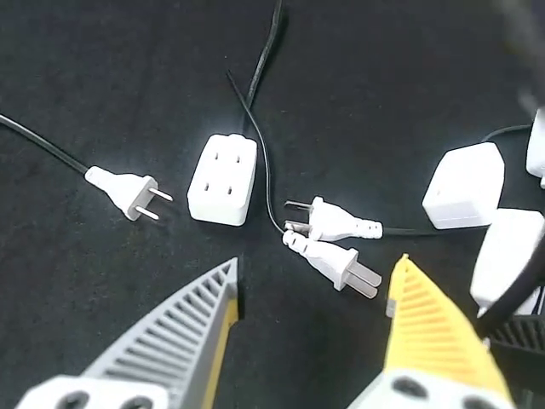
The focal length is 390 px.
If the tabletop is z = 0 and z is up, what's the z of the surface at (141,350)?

about 102mm

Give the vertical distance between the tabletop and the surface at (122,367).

about 106mm

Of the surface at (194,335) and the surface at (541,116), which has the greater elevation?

the surface at (194,335)

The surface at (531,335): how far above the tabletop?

about 58mm

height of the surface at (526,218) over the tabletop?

about 31mm

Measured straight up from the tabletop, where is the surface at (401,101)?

about 0mm

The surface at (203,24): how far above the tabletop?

about 0mm

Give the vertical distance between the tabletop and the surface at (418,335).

about 106mm

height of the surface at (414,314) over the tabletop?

about 102mm

